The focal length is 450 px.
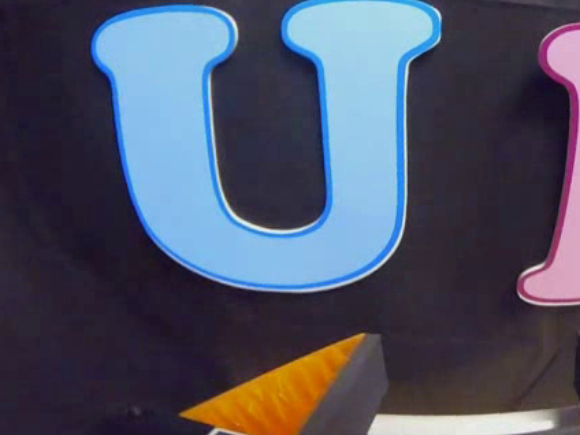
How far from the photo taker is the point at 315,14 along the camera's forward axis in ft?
0.997

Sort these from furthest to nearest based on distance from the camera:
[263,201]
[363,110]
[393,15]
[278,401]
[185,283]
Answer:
1. [185,283]
2. [263,201]
3. [363,110]
4. [393,15]
5. [278,401]

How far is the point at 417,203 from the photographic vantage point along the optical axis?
1.159 feet

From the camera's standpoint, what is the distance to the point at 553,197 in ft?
1.027

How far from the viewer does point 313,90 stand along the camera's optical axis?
33.2 cm

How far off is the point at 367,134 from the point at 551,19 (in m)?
0.181

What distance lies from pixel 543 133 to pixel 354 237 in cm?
18.9

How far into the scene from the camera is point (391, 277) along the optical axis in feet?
1.300

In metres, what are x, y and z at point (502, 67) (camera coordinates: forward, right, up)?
(0.283, 0.157, 0.129)

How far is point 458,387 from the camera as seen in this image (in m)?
0.457

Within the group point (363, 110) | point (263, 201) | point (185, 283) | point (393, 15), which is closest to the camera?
point (393, 15)

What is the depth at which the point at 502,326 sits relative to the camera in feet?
1.283

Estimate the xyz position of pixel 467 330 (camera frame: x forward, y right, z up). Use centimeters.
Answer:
(40.5, 16.7, -13.5)

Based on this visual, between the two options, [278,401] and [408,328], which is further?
[408,328]

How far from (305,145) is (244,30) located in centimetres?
11.9

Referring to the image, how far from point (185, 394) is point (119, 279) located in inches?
9.46

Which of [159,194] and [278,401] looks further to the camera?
[159,194]

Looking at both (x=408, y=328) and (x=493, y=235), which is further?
(x=408, y=328)

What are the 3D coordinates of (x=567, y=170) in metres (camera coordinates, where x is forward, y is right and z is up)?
(0.298, 0.221, 0.039)

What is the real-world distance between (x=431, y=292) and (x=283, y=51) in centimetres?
27.5

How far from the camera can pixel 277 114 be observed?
351 millimetres

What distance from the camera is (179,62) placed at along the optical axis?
1.147 ft

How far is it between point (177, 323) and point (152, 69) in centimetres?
32.9
